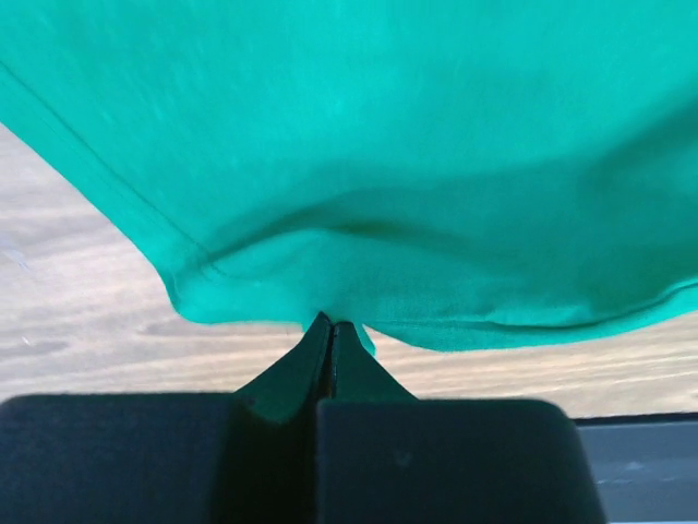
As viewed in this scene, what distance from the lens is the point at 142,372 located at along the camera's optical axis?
0.267 metres

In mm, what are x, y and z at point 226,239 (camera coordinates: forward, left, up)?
(204, 60, 13)

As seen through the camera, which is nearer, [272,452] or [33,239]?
[272,452]

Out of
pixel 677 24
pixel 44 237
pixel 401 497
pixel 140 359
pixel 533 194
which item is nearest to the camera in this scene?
pixel 401 497

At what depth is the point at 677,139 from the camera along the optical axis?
0.536 feet

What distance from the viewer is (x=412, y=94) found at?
16.2 cm

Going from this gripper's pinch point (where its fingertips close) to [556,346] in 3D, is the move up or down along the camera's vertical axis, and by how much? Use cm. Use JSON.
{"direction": "down", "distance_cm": 2.5}

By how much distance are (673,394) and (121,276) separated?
32.4 centimetres

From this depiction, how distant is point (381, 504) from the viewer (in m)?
0.029

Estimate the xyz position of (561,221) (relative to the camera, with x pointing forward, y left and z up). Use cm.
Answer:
(18.7, -9.2, 2.0)

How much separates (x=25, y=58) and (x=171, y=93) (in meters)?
0.055

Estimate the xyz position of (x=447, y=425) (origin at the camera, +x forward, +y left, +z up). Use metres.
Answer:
(0.032, -0.007, -0.012)

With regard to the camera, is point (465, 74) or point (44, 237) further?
point (44, 237)

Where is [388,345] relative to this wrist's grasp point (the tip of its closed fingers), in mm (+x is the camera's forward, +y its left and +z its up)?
(92, -27, -25)

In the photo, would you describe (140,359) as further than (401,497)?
Yes

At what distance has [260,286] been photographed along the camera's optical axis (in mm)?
215

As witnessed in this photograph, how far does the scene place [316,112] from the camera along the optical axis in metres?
0.168

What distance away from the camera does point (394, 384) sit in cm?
8.4

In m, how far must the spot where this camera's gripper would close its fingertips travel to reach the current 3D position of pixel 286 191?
0.069

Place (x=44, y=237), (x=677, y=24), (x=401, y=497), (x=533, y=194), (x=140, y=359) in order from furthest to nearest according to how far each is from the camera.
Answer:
(x=140, y=359) → (x=44, y=237) → (x=533, y=194) → (x=677, y=24) → (x=401, y=497)

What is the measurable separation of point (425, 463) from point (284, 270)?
181 mm

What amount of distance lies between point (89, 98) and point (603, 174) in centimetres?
21.1

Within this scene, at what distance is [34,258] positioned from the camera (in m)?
0.218

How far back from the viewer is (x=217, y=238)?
0.204 metres

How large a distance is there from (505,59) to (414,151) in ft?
0.151

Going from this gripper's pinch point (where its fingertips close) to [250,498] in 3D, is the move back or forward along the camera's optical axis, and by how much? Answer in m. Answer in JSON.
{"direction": "back", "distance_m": 0.104}

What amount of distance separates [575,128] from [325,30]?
0.102 meters
